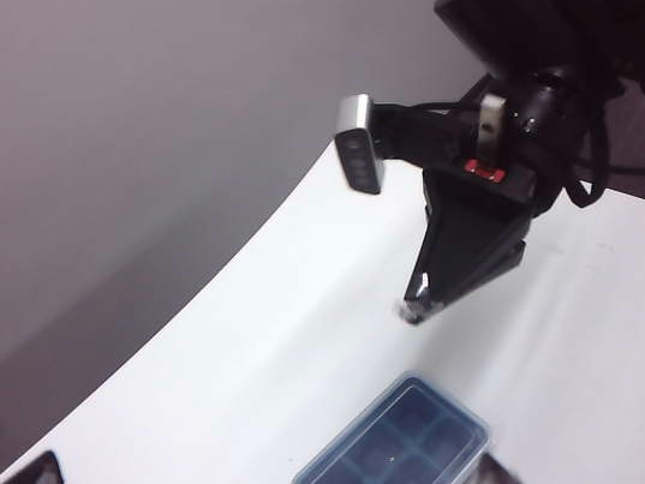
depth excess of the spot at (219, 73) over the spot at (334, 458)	50.2 cm
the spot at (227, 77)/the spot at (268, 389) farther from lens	The spot at (227, 77)
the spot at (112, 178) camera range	76.8 cm
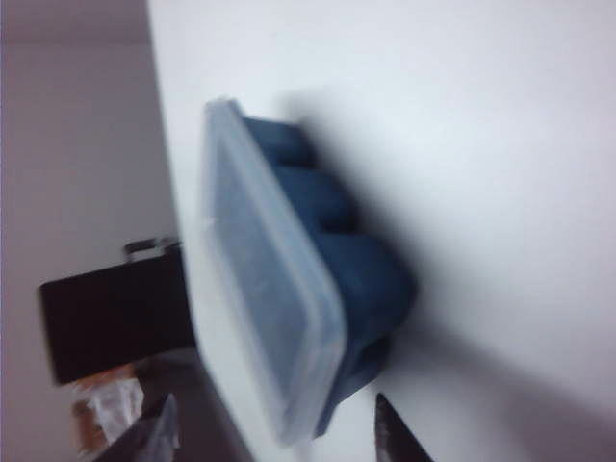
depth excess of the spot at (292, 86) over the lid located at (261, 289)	3.7 cm
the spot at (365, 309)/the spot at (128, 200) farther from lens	The spot at (128, 200)
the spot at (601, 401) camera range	8.9 cm
